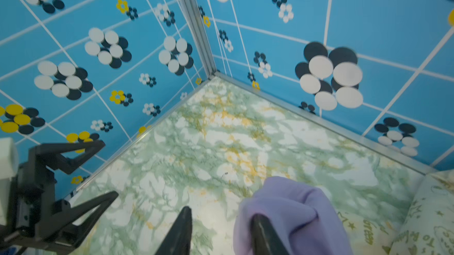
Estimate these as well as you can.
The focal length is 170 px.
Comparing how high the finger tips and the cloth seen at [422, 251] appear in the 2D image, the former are higher.
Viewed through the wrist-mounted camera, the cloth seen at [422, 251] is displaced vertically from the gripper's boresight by 0.152 m down.
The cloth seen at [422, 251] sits 0.216 m from the camera.
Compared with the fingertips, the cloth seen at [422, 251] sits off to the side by 0.257 m to the right.
